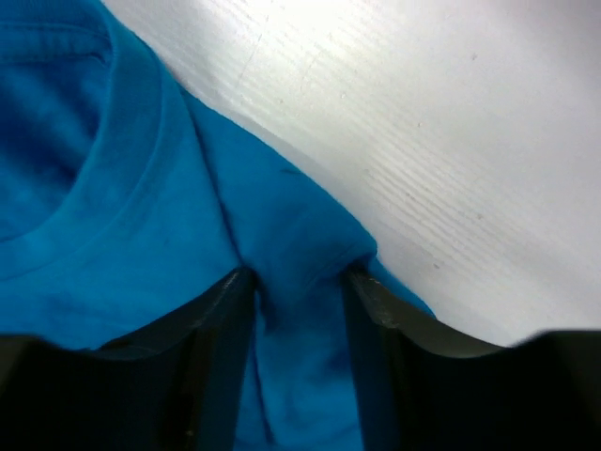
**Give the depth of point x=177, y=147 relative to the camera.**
around 13.1 centimetres

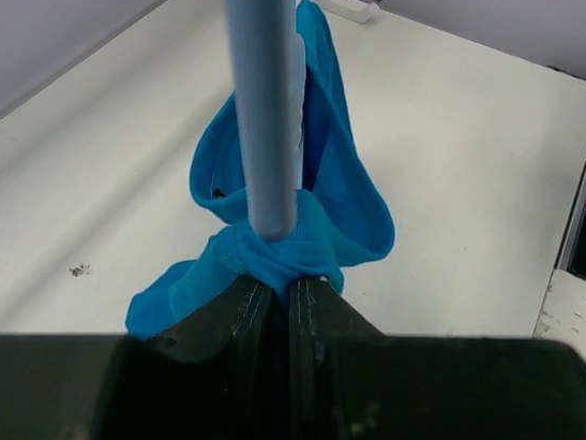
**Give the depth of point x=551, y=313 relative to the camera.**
around 42.6 centimetres

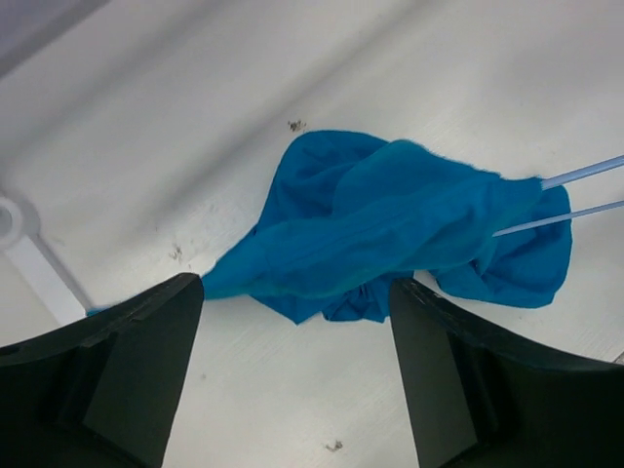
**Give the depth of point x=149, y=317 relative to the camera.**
around 10.2 centimetres

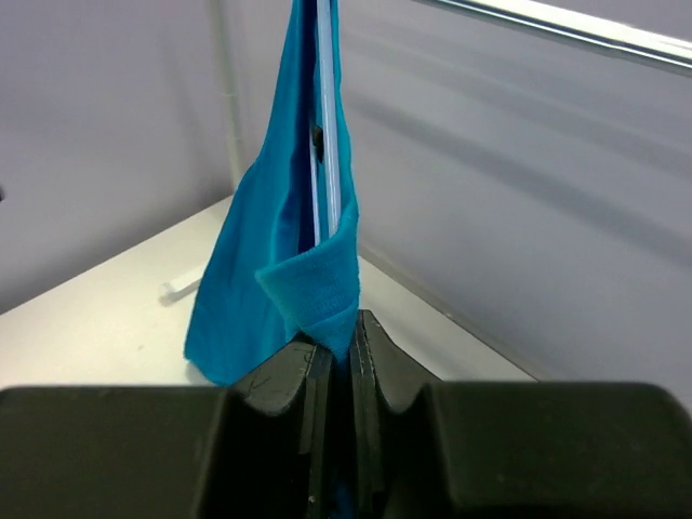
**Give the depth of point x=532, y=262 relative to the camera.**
around 60.8 centimetres

